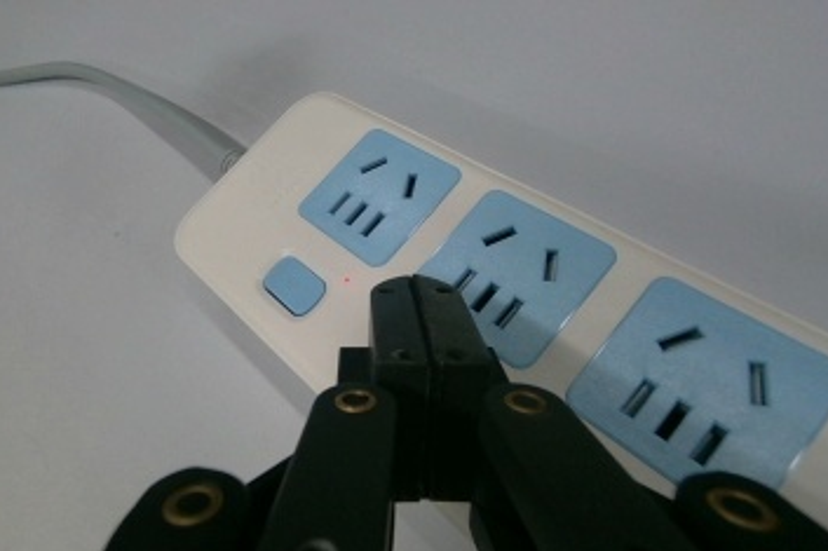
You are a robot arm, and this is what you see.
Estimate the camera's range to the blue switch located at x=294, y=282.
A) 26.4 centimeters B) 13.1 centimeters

B

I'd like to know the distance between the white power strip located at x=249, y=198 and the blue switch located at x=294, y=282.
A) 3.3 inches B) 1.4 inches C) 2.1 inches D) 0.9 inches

B

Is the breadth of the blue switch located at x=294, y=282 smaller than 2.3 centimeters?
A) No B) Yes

B

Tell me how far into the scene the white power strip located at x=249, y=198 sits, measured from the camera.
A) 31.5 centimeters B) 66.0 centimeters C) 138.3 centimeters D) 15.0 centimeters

D

